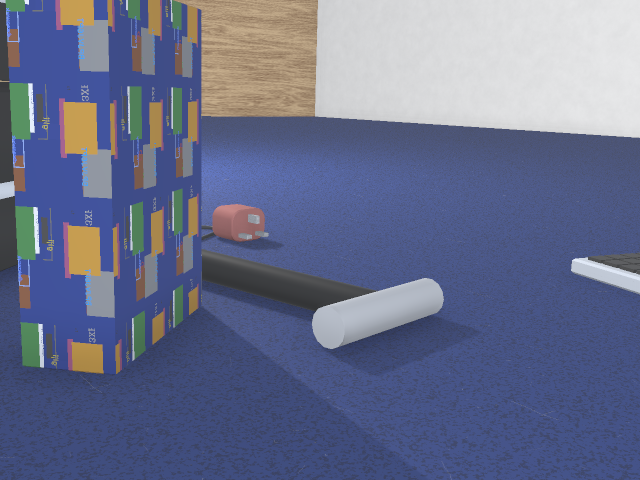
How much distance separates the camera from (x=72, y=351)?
425 mm

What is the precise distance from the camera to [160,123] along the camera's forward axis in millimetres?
464

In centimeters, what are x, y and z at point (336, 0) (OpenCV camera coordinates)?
(10.2, -148.1, 476.1)

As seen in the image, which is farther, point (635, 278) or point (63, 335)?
point (635, 278)

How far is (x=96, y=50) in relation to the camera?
1.283 ft

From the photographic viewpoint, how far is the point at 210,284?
2.054ft

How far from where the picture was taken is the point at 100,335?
42.0cm

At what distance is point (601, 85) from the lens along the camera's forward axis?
348.2 centimetres

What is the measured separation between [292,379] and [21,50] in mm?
225

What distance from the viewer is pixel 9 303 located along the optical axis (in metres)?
0.556

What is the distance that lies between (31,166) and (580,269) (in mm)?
485

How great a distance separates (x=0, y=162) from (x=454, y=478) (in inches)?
17.89

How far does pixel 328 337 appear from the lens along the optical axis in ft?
1.564

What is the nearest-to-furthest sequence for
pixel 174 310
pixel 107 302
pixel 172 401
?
pixel 172 401 → pixel 107 302 → pixel 174 310

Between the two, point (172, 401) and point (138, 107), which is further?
point (138, 107)

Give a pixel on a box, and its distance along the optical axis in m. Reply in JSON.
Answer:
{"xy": [105, 176], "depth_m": 0.403}

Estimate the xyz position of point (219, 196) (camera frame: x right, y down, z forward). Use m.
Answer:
(-0.149, -0.065, 1.142)

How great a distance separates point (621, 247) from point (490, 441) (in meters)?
0.547
